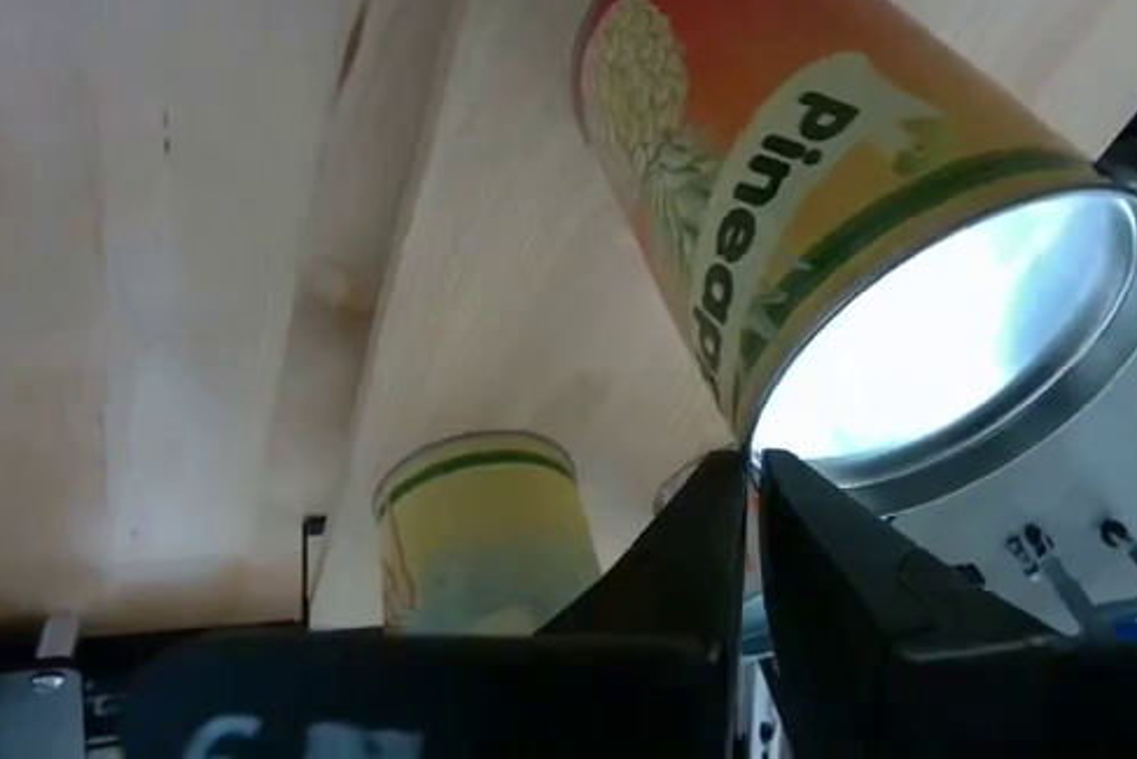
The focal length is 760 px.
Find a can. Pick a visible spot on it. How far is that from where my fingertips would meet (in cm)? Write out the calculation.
Where the fingertips would meet: at (744, 478), depth ≈ 11.0 cm
Can: at (841, 276), depth ≈ 9.3 cm
Ahead = object depth − fingertip depth = 9.3 − 11.0 = -1.7 cm
Right of the fingertips ≈ 1.0 cm
Down from the fingertips ≈ -2.8 cm
Distance = √(ahead² + right² + down²) = √((-1.7)² + 1.0² + (-2.8)²) = 3.4 cm
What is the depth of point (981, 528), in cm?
273.3
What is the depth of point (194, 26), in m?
0.173
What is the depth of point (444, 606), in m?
0.198
